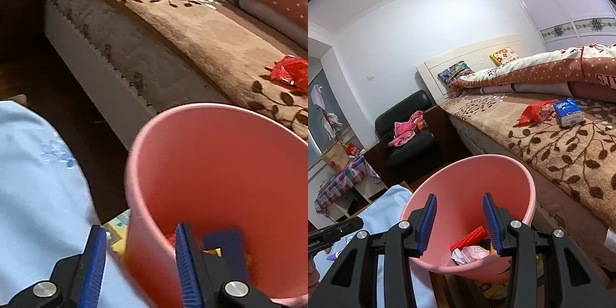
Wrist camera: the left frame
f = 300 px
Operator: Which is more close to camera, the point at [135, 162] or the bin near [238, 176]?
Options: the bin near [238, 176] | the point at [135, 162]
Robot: the point at [135, 162]
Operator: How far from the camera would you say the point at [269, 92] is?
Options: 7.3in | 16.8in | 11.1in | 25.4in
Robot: 16.8in
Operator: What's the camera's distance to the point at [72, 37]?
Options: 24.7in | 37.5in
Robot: 37.5in
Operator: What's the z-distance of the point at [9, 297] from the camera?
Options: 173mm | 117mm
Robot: 173mm
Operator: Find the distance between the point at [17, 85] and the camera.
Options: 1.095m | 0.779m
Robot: 1.095m
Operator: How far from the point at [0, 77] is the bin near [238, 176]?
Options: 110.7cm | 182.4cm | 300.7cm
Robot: 110.7cm
